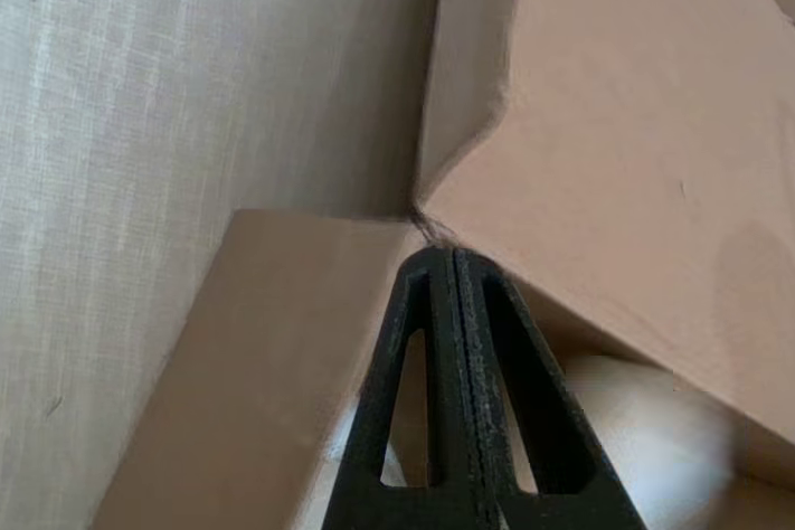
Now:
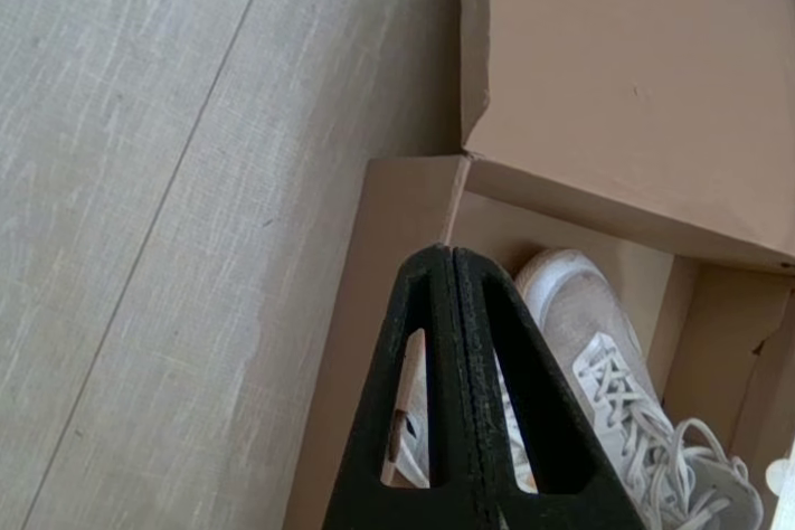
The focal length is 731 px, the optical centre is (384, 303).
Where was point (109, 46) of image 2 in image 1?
out of view
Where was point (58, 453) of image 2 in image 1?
out of view
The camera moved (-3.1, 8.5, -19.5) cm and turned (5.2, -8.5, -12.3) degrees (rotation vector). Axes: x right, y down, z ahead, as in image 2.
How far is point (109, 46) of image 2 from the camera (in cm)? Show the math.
In image 1: out of view, so can't triangulate
Estimated depth: about 41.1 cm
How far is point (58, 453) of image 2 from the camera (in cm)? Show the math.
In image 1: out of view, so can't triangulate
Estimated depth: about 43.5 cm
